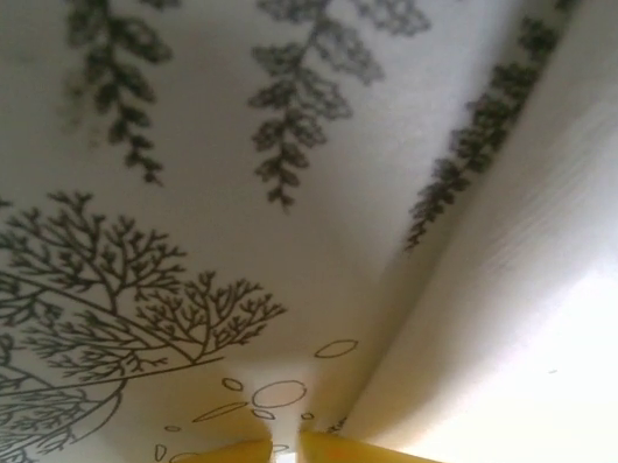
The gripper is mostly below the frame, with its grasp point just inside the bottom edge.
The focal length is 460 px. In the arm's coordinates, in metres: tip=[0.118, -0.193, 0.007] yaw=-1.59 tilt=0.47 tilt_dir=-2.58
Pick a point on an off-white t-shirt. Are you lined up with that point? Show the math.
Off-white t-shirt: at (570, 290)
Spot straight below the gripper: (304, 446)
Gap right in the image ≈ 0.039 m
Gap up in the image ≈ 0.042 m
Image right, in the arm's axes = (cos(yaw), sin(yaw)) = (cos(-1.59), sin(-1.59)) = (-0.019, -1.000)
Image up, in the arm's axes = (-sin(yaw), cos(yaw)) = (1.000, -0.019)
Move = gap right × image right + gap up × image up = 0.039 × (-0.019, -1.000) + 0.042 × (1.000, -0.019) = (0.041, -0.040) m
Target = tip + move = (0.118, -0.193) + (0.041, -0.040) = (0.159, -0.233) m
Length of the move = √(0.041² + (-0.040)²) = 0.057 m
Lined up (within 0.02 m)? 0.057 ≥ 0.02, so no
